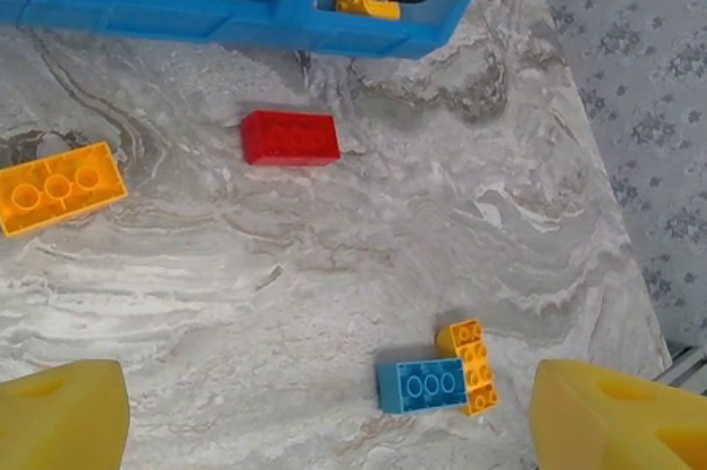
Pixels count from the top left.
Prompt: In the camera view, does sliding the red brick at pixel (292, 138) toward the orange brick at pixel (53, 185) mean moving it right or left?
Response: Left

Prompt: If the gripper slid straight sideways into the orange brick at pixel (53, 185), which side of the orange brick at pixel (53, 185), as the camera sees it, would not take the hit, right or left?
Response: Left

